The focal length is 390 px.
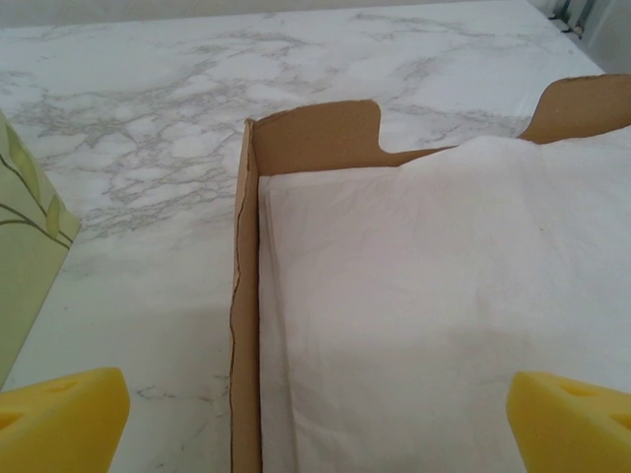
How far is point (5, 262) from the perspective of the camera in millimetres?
155

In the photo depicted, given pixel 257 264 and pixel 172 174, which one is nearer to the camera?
pixel 257 264

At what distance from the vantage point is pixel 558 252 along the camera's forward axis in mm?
153

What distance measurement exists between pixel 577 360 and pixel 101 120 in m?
0.299

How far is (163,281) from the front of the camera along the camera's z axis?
0.601 ft

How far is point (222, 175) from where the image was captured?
0.749ft

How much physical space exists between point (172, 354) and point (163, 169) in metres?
0.119

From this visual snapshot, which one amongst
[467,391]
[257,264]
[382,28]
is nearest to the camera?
[467,391]

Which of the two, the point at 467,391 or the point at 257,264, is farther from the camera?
the point at 257,264

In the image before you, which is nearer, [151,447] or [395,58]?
[151,447]

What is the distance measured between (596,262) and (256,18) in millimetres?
348

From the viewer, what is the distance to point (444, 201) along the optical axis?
172 mm

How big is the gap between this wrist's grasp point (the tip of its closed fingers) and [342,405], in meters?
0.036

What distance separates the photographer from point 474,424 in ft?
0.389

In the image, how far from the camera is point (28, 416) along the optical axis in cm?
6.8

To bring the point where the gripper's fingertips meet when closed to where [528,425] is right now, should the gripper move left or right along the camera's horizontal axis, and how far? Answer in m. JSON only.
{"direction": "right", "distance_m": 0.047}

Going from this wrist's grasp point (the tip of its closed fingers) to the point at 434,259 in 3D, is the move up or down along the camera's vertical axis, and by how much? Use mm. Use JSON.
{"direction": "up", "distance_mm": 28}

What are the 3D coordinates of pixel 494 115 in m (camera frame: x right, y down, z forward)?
(0.121, -0.084, 0.260)

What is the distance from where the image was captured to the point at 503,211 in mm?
167

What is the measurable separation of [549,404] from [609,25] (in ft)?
1.459

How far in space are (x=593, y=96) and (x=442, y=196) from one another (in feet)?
0.313

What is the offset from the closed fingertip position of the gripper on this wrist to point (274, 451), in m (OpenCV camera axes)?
(-0.013, 0.028, 0.023)

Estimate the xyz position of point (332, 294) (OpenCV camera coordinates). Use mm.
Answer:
(7, 21, 149)

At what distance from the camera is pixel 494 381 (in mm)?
126

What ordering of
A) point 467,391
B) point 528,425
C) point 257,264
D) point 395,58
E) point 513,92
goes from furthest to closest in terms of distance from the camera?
1. point 395,58
2. point 513,92
3. point 257,264
4. point 467,391
5. point 528,425

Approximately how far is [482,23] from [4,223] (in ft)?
1.276

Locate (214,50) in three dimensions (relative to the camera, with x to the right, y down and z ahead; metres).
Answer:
(-0.085, -0.160, 0.326)
